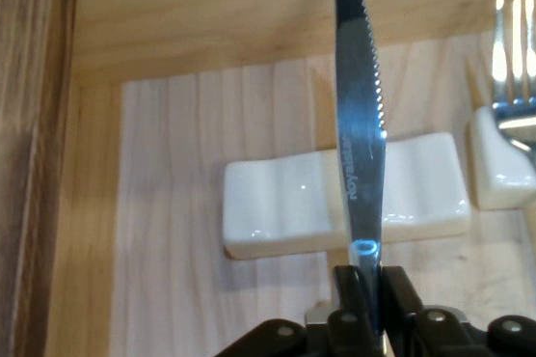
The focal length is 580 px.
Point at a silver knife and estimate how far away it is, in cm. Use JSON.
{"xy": [357, 131], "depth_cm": 18.0}
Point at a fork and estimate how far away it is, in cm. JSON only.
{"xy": [527, 74], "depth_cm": 24.7}
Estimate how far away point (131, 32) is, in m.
0.280
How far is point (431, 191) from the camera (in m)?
0.247
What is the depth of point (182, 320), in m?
0.270
